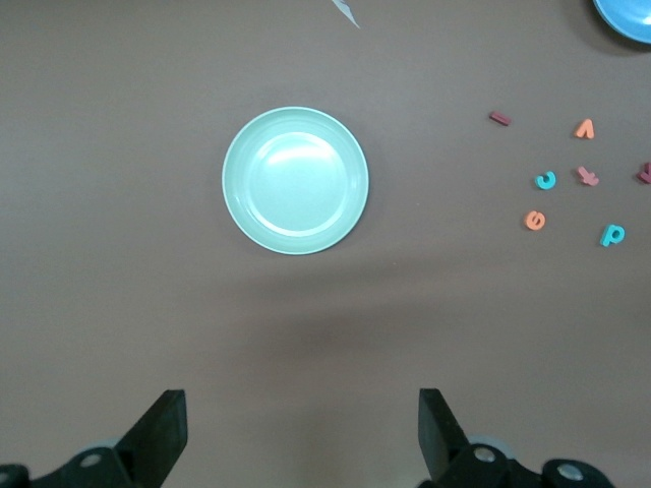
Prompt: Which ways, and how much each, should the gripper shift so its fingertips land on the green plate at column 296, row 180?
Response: 1 inch to the left, 5 inches up and 16 inches forward

